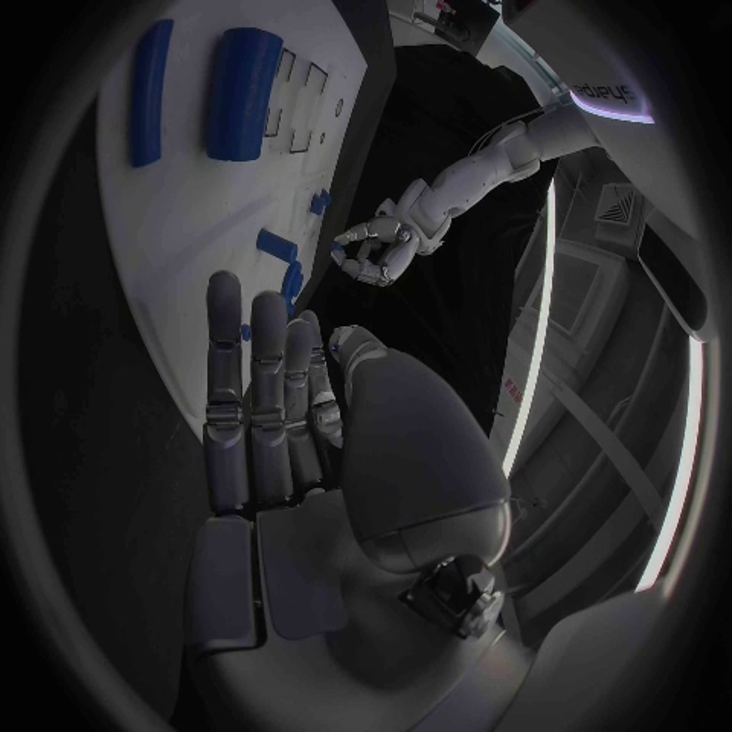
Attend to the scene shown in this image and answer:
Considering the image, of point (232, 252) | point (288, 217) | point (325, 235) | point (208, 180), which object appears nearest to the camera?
point (208, 180)

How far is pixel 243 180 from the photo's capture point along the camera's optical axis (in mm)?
122

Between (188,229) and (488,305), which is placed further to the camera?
(488,305)

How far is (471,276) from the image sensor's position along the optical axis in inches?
35.71

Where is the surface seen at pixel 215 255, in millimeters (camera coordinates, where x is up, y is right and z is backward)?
(60, -97, -112)

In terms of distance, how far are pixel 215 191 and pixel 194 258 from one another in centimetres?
4.4

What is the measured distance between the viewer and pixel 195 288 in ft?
0.336

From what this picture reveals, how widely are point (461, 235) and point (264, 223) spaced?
1009mm

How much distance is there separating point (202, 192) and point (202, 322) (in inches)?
2.78

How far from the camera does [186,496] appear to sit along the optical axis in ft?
0.578

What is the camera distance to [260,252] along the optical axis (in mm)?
172

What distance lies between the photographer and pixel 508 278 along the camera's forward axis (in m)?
1.005

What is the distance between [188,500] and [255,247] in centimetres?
24.8

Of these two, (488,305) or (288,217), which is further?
(488,305)

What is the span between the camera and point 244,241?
0.459 feet

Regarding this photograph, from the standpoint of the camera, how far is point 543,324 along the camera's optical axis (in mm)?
1185

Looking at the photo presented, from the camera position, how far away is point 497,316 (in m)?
0.992

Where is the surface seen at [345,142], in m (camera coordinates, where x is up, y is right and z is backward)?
(0.342, -0.027, -0.303)

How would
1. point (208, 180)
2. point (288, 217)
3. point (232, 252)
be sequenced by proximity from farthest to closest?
point (288, 217), point (232, 252), point (208, 180)

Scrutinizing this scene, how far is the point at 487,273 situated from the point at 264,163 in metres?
1.142

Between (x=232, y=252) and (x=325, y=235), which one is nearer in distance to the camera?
(x=232, y=252)

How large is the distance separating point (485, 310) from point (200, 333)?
116.2cm

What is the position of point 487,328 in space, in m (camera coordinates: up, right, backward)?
(0.162, 0.679, -0.969)
